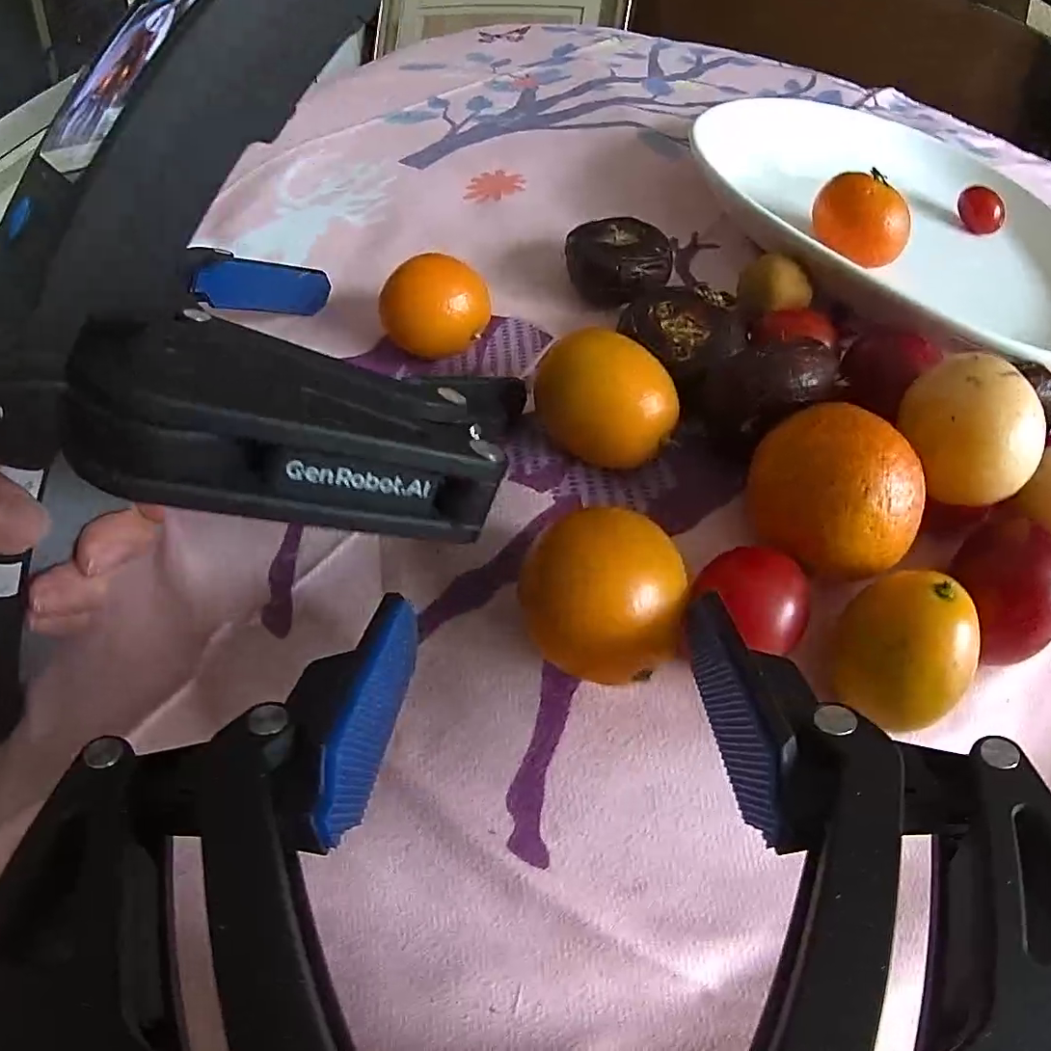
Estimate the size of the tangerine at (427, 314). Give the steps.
Actual span ≈ 3.5 cm
Endpoints: (402, 348), (466, 263)
Span in pixels = √((466 - 402)² + (348 - 263)²) = 106 px
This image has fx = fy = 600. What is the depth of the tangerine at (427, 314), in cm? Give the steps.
Distance = focal length · actual span / span in pixels = 600 · 3.5 / 106 = 19.8 cm
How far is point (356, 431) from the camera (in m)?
0.100
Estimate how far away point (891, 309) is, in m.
0.176
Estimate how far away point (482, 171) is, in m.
0.292
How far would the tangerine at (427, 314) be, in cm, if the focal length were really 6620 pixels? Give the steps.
Distance = focal length · actual span / span in pixels = 6620 · 3.5 / 106 = 218.6 cm
